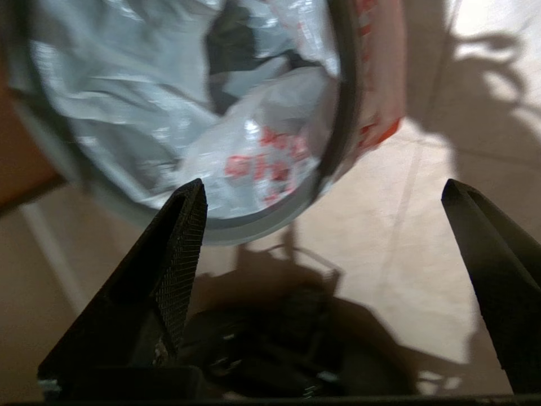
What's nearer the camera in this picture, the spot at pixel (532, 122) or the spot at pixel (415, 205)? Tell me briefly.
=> Pretty sure it's the spot at pixel (532, 122).
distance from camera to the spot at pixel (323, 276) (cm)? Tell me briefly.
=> I'd estimate 66.2 cm.
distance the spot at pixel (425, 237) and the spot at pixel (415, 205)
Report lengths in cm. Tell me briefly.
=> Somewhere around 5.7 cm.
